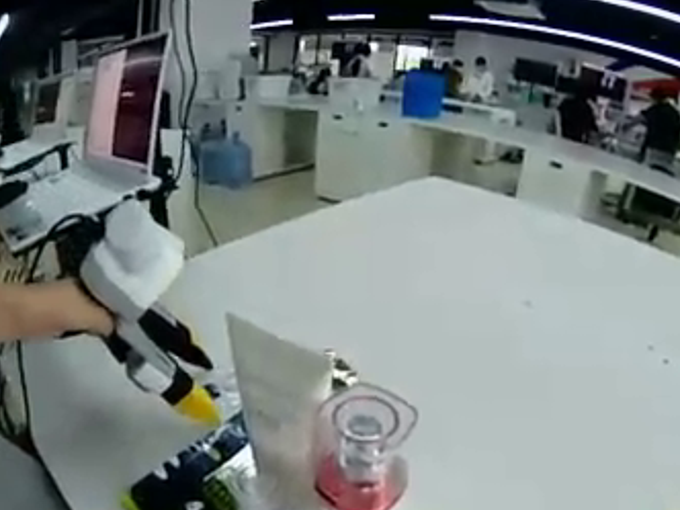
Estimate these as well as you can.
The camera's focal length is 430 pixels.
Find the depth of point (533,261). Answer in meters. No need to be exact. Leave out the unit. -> 0.72
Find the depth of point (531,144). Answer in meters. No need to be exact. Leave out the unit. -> 2.35
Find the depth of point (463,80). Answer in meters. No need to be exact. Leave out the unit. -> 5.00
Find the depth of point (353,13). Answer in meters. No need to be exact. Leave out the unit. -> 5.51
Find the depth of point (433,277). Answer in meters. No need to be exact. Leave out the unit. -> 0.64
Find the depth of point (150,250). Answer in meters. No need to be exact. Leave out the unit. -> 0.30
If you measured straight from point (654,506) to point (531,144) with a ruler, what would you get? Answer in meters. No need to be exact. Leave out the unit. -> 2.43
